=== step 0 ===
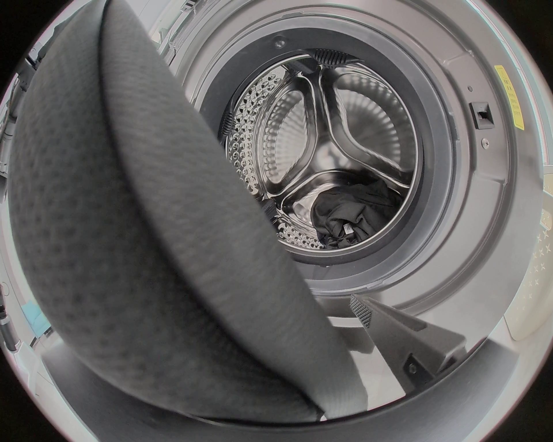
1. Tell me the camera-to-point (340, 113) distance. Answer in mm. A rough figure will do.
302 mm
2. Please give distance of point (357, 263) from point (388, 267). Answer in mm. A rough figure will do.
53 mm
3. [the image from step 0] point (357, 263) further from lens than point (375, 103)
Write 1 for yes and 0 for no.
0
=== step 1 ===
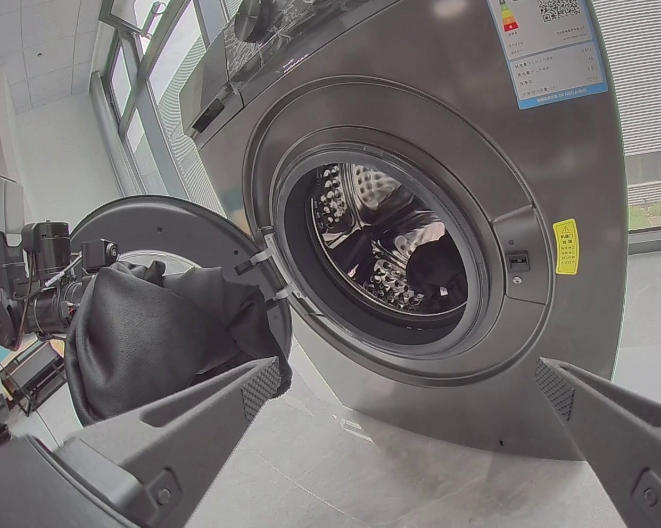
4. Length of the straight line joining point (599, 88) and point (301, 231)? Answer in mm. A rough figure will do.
422 mm
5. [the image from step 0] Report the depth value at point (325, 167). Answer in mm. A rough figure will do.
379 mm
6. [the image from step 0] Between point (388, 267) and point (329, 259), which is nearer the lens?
Point (388, 267)
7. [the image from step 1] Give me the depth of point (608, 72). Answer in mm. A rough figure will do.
91 mm
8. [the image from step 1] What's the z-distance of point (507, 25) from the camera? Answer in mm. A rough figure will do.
117 mm
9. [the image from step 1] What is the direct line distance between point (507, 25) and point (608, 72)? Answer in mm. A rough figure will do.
79 mm
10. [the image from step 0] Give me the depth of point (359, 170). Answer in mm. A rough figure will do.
342 mm
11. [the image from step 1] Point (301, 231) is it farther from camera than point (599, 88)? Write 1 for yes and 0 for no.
1
